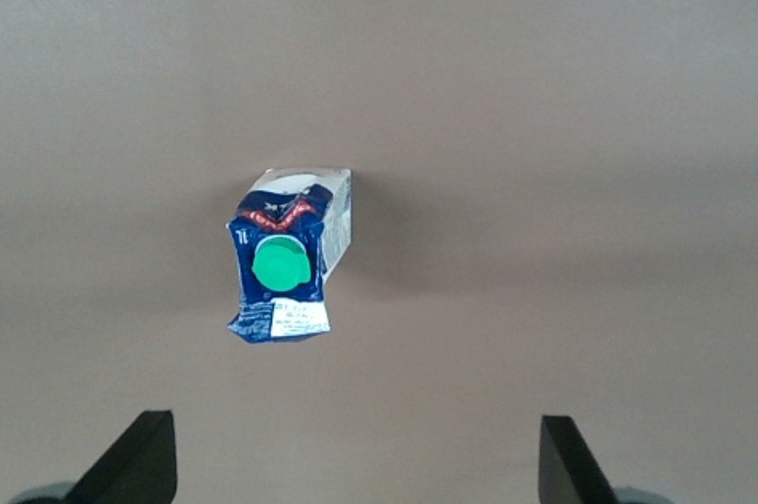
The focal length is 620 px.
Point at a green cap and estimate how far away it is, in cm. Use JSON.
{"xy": [281, 266], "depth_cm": 37.2}
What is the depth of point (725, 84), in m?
0.546
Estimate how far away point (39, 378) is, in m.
0.591
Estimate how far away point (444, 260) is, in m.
0.576
